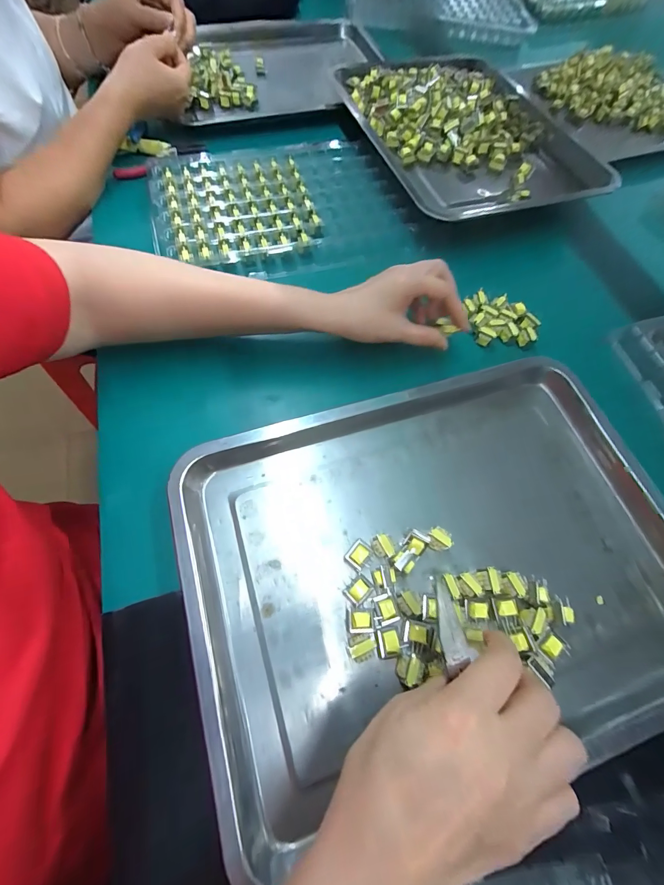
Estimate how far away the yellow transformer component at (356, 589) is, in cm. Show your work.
Endpoints: (367, 581), (348, 600)
Real size ≈ 2.1 cm
Apparent size = √((367 - 348)² + (600 - 581)²) = 27 px
Focal length ≈ 360 px
Distance = focal length · real size / apparent size = 360 · 2.1 / 27 = 28.0 cm
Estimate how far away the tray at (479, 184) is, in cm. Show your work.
Endpoints: (336, 72), (621, 181)
Real size ≈ 42.0 cm
Apparent size = √((621 - 336)² + (181 - 72)²) = 305 px
Distance = focal length · real size / apparent size = 360 · 42.0 / 305 = 49.6 cm
